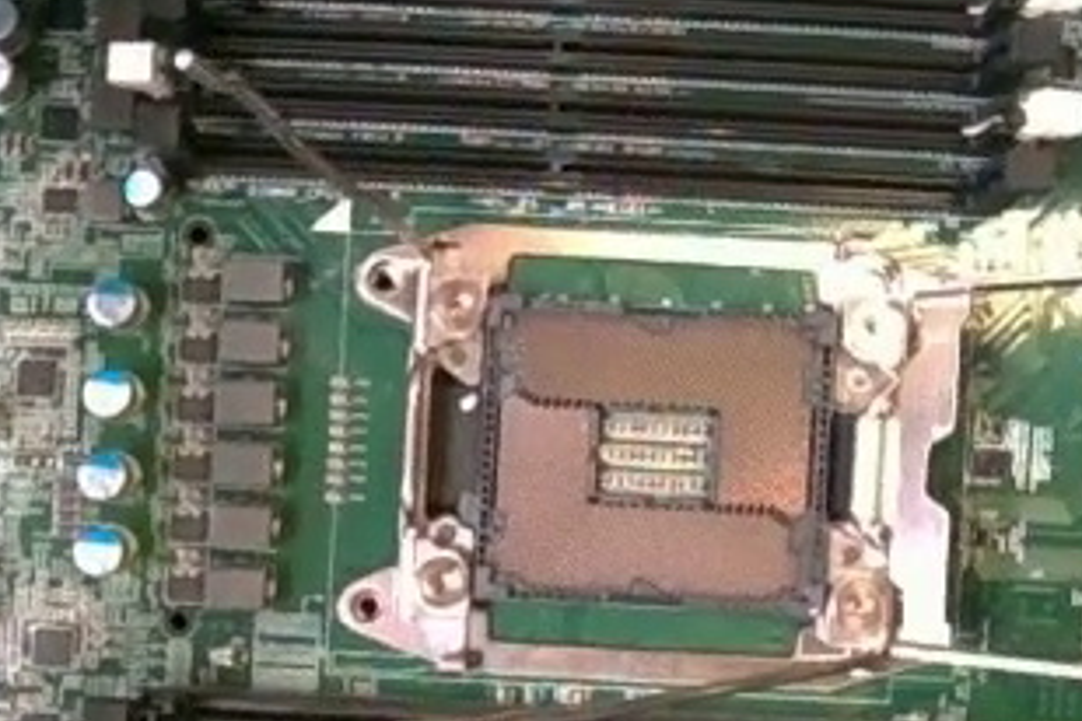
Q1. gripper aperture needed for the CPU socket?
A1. 8.6cm.

